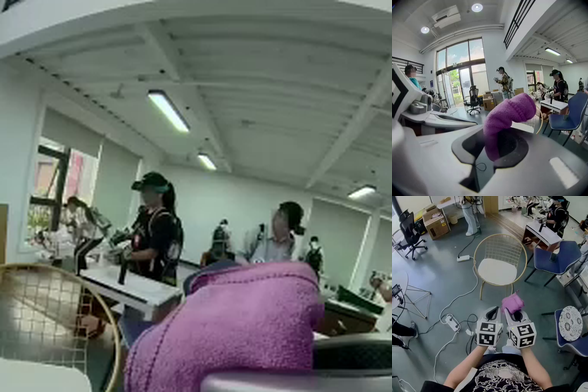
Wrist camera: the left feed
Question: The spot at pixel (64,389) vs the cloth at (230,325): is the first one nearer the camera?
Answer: No.

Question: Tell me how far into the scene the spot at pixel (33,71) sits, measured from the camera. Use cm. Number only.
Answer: 283.9

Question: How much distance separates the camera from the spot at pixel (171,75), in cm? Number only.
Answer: 266.6

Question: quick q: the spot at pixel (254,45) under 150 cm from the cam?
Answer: No.

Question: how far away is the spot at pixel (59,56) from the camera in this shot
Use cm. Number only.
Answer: 270.4

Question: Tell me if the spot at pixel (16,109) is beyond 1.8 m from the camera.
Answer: Yes.

